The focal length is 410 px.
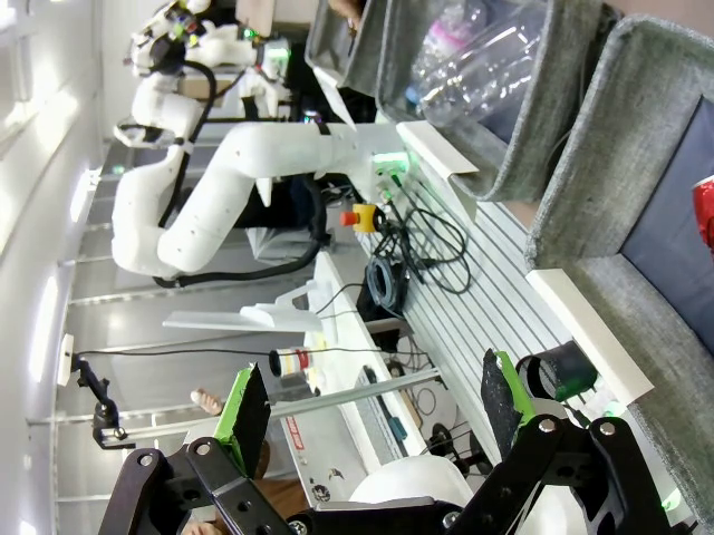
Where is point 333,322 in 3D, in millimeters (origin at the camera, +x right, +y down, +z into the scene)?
(-46, 115, 1074)

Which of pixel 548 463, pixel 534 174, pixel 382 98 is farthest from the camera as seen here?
pixel 382 98

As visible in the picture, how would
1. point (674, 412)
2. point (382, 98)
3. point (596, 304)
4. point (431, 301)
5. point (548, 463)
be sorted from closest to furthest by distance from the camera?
1. point (548, 463)
2. point (674, 412)
3. point (596, 304)
4. point (382, 98)
5. point (431, 301)

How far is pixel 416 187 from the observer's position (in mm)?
784

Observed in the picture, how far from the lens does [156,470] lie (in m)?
0.09

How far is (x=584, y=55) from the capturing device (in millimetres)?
295

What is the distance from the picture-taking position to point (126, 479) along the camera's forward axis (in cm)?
8.4

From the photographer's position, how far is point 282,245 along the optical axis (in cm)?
257.7

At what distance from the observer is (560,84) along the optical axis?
0.31 meters

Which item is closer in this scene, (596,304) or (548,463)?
(548,463)

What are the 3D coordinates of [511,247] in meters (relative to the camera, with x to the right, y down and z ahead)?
(0.231, -0.045, 0.552)

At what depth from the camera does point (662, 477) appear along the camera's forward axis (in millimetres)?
290

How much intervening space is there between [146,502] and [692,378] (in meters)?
0.32

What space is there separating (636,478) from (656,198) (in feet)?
1.01

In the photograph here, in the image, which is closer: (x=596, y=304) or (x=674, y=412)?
(x=674, y=412)

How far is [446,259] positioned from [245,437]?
25.06 inches

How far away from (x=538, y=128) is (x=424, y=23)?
26.1cm

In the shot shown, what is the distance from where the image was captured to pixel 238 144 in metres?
0.73

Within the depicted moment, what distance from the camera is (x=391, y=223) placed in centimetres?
88.3

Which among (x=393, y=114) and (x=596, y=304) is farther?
(x=393, y=114)

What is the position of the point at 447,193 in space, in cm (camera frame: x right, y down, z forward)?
(17.2, -15.2, 69.4)

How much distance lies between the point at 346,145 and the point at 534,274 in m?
0.62

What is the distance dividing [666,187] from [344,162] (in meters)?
0.66
